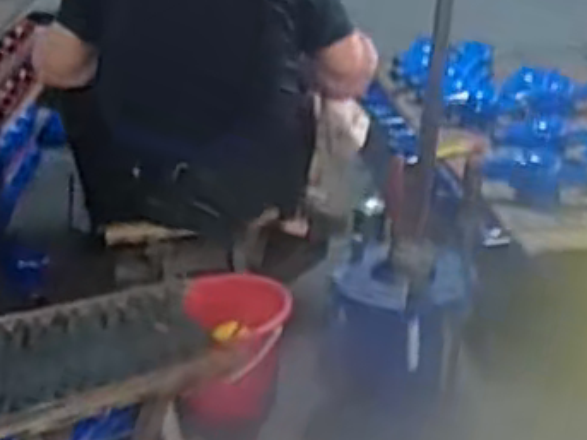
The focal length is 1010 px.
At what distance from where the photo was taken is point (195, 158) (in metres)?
1.607

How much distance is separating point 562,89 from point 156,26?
0.975m

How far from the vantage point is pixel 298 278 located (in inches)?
78.46

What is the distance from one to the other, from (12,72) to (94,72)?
52.1 centimetres

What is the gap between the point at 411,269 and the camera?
56.63 inches

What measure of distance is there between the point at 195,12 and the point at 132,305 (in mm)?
482

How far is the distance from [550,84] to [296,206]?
2.377ft

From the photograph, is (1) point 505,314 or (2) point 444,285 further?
(1) point 505,314

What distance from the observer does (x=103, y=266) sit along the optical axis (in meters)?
2.081

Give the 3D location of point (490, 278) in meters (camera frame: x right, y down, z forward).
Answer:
(0.326, 0.095, 1.655)

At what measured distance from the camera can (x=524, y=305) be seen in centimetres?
162.3

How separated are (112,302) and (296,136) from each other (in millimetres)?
486

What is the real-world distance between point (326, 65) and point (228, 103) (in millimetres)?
193

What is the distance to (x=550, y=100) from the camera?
7.062ft

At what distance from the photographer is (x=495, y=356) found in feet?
5.418

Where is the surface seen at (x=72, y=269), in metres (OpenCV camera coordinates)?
(-0.427, 0.093, 2.051)

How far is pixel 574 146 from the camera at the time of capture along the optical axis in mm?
1798

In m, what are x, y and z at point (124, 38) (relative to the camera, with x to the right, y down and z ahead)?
(-0.263, -0.287, 1.608)

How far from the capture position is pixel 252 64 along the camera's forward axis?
1.565 metres
